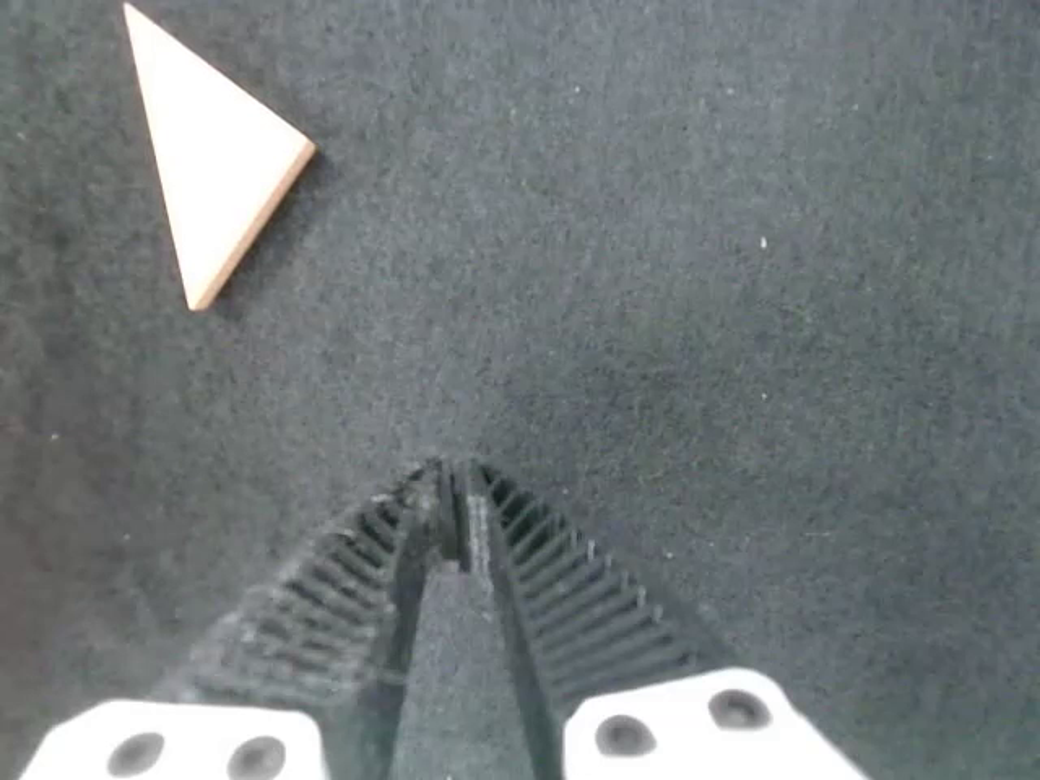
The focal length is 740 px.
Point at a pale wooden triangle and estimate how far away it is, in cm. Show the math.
Location: (203, 155)
Edge pixels: (154, 158), (294, 127)
Span in pixels = sqrt((294 - 154)^2 + (158 - 127)^2) = 143 px
True span: about 2.3 cm
Distance from the camera = focal length * true span / span in pixels = 740 * 2.3 / 143 = 11.9 cm
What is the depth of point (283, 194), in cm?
12.8
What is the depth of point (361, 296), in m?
0.132
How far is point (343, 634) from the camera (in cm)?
8.6
